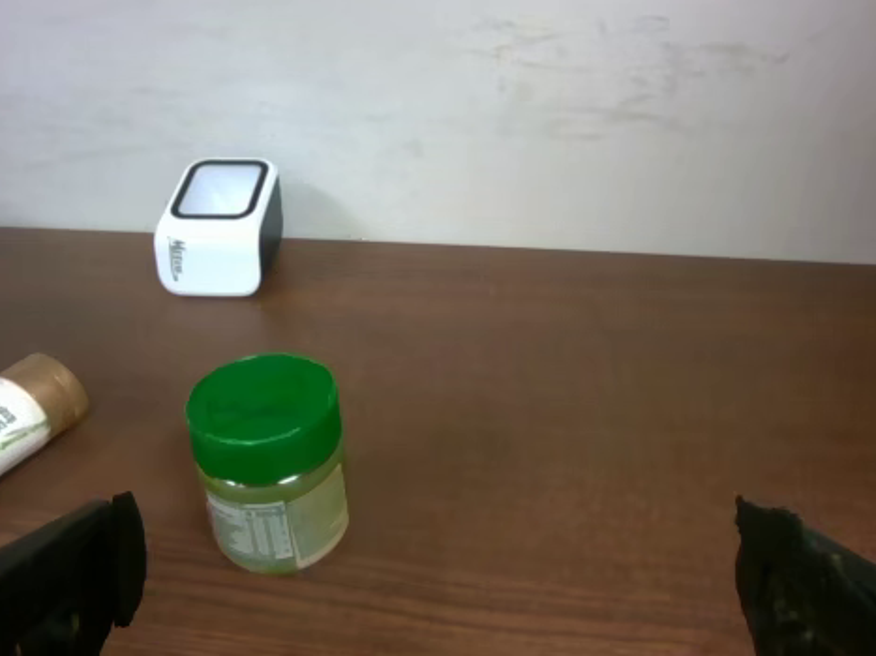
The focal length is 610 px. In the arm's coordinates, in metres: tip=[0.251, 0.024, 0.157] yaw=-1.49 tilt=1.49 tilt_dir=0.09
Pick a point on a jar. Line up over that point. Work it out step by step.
Jar: pixel (267, 463)
Where the gripper would land: below the image
Gap right in the image ~ -0.065 m
Gap up in the image ~ 0.121 m
Image right, in the arm's axes = (cos(yaw), sin(yaw)) = (cos(-1.49), sin(-1.49)) = (0.081, -0.997)
Image up, in the arm's axes = (-sin(yaw), cos(yaw)) = (0.997, 0.081)
Move = gap right * image right + gap up * image up = -0.065 * (0.081, -0.997) + 0.121 * (0.997, 0.081) = (0.115, 0.075) m
Target = tip + move = (0.251, 0.024) + (0.115, 0.075) = (0.366, 0.099) m
Distance to move = sqrt(0.115**2 + 0.075**2) = 0.137 m
Lined up before the move (within 0.02 m)? 0.137 >= 0.02, so no
